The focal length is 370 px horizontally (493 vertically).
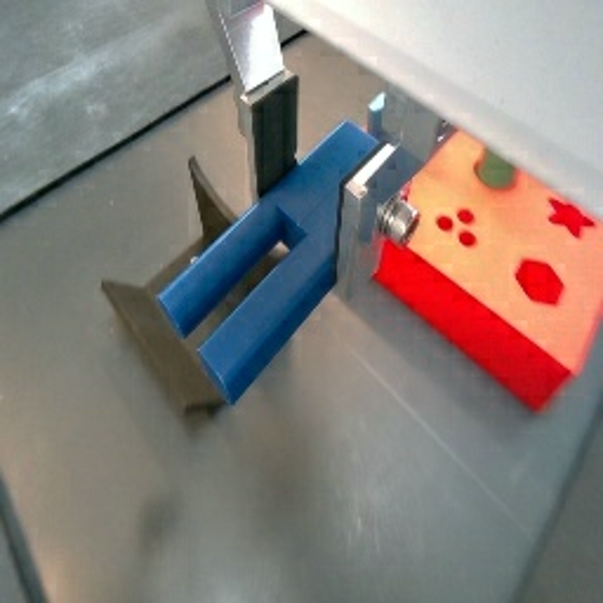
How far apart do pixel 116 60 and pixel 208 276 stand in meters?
0.414

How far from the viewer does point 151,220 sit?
38.5 cm

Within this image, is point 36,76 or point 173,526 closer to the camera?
point 173,526

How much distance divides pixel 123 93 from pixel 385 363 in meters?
0.384

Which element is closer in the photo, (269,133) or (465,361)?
(269,133)

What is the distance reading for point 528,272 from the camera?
29.0cm

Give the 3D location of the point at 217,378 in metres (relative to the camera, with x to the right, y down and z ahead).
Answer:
(-0.023, 0.018, 0.113)

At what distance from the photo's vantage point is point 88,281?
348 mm

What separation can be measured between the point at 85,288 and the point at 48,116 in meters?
0.173

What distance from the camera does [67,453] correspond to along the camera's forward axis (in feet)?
0.895

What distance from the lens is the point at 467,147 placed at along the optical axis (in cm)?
35.3

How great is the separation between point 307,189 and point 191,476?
0.193 m

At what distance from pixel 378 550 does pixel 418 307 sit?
153 millimetres

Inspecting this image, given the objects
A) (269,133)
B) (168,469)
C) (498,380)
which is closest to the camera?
(269,133)

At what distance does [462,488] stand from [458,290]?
0.108m

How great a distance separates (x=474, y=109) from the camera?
64mm

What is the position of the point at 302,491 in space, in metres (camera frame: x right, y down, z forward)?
(0.006, 0.100, 0.259)

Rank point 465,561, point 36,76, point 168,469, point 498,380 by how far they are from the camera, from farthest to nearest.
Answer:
point 36,76
point 498,380
point 168,469
point 465,561

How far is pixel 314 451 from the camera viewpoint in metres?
0.271

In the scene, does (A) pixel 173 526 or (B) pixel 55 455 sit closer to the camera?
(A) pixel 173 526

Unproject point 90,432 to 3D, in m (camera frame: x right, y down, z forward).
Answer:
(-0.157, 0.076, 0.280)

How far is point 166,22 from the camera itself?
0.463 metres

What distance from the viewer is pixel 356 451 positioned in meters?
0.271
